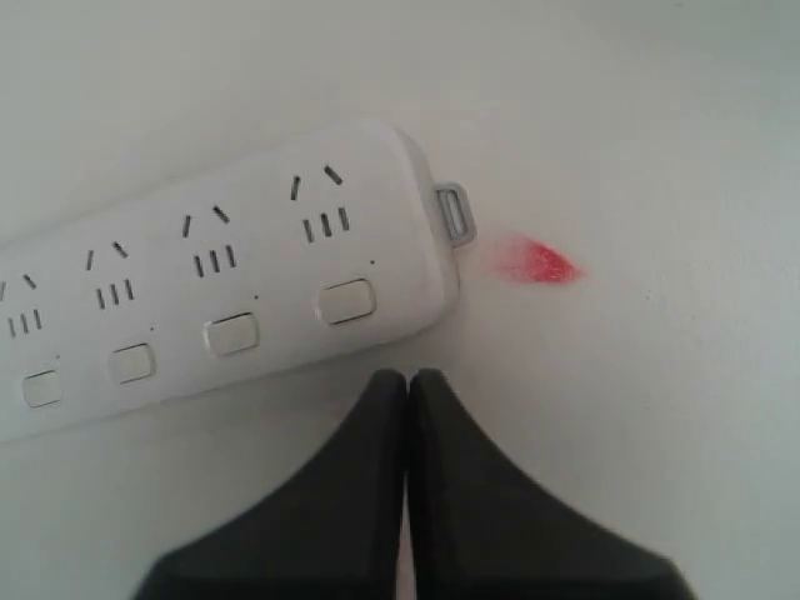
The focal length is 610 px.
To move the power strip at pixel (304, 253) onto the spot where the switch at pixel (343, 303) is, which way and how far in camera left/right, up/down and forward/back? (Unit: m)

0.013 m right, 0.016 m down, 0.004 m back

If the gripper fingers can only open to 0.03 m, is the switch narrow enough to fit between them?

Yes

